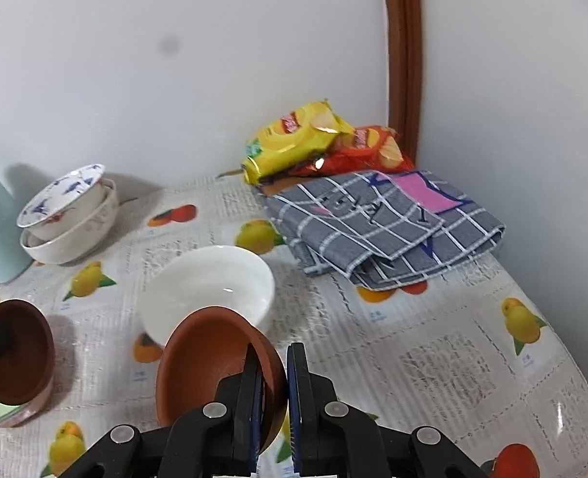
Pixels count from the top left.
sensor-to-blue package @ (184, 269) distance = No blue package in this image
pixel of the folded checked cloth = (385, 222)
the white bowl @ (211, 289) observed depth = 292 millimeters
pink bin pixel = Not found
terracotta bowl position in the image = (206, 372)
